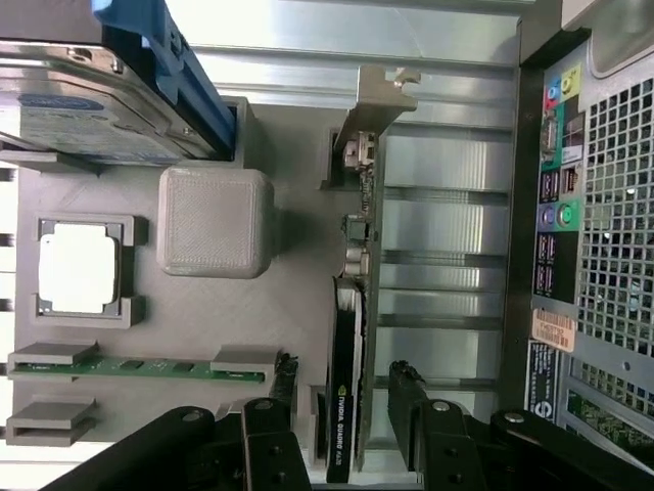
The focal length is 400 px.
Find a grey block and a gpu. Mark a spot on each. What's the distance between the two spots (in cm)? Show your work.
Grey block: at (216, 219), depth ≈ 10.2 cm
Gpu: at (360, 257), depth ≈ 17.6 cm
Difference in the image plane ≈ 4.4 cm
Depth difference = 17.6 - 10.2 = 7.4 cm
Distance = √(difference in the image plane² + depth difference²) = √(4.4² + 7.4²) = 8.6 cm
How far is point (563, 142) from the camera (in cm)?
21.3
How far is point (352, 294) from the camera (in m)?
0.172
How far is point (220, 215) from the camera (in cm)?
10.2
